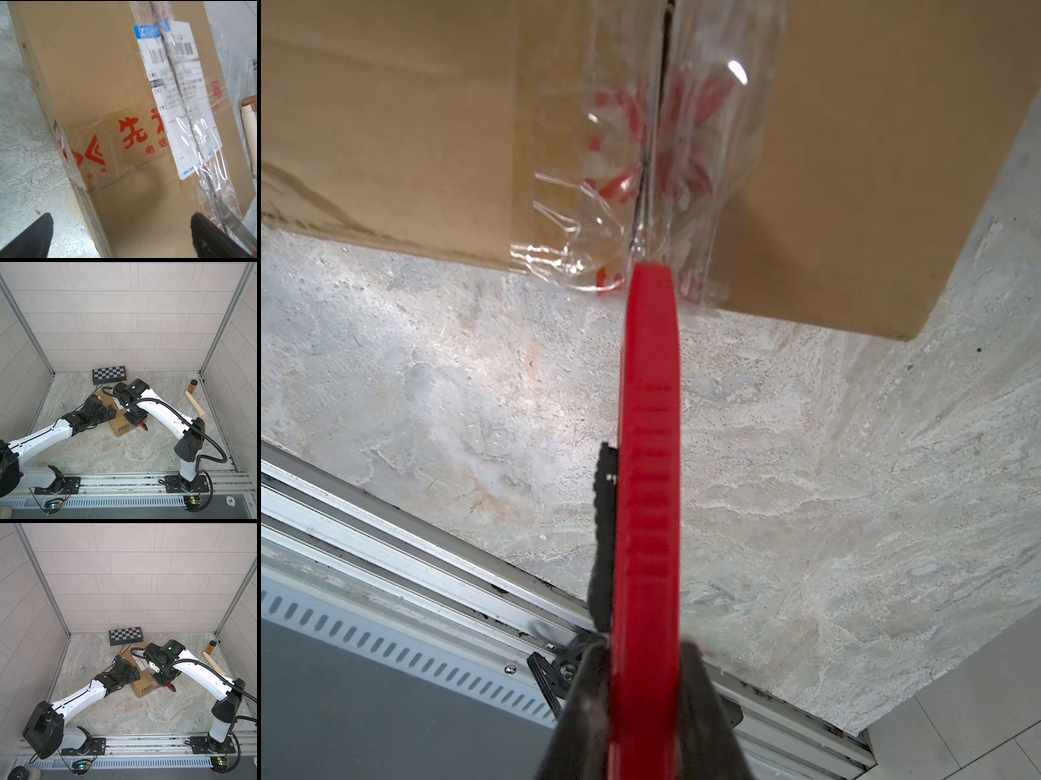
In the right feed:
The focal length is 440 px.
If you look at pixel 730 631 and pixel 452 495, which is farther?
pixel 730 631

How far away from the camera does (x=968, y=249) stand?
10.96 inches

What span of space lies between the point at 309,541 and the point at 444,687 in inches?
6.60

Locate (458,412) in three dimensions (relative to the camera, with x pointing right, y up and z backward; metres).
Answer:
(-0.123, -0.014, -0.272)

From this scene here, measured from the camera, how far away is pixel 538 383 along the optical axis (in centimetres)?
27.2

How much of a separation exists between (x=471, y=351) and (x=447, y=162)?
6.29 inches

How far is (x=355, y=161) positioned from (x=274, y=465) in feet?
0.805

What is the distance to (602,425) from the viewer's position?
290 mm

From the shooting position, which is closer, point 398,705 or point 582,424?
point 582,424

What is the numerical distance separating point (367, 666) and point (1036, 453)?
0.556 meters

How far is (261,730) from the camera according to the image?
0.346 meters

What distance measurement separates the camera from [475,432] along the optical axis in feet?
0.916

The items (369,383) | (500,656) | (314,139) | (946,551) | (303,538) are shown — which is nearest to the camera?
(314,139)

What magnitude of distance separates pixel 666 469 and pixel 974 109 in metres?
0.131

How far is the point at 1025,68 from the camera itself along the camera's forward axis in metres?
0.128

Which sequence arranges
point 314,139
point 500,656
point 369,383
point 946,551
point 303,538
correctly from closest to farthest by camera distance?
point 314,139, point 369,383, point 303,538, point 500,656, point 946,551

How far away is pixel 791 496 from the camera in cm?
33.3

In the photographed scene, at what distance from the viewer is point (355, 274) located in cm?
23.5

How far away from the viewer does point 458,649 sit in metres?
0.341

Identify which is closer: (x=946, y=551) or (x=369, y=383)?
(x=369, y=383)

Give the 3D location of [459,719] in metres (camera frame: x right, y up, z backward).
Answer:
(-0.174, -0.281, -0.374)

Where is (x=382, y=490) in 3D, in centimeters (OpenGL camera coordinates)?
(-18.2, -6.4, -28.5)

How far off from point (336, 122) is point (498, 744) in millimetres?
480
